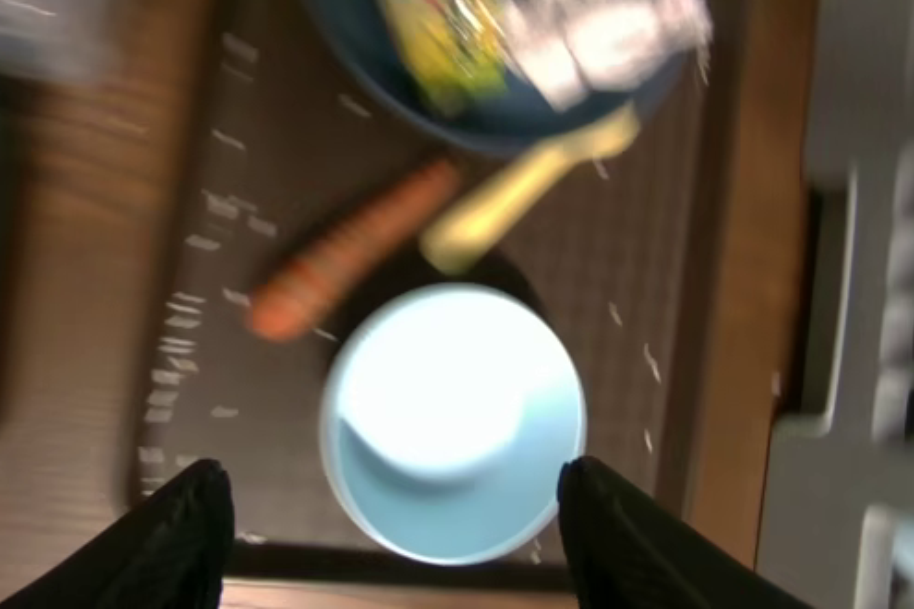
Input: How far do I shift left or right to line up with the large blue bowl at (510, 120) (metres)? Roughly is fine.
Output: right 0.06
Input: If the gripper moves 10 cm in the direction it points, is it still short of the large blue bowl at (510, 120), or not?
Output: yes
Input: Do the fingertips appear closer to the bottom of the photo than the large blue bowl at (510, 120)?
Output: yes
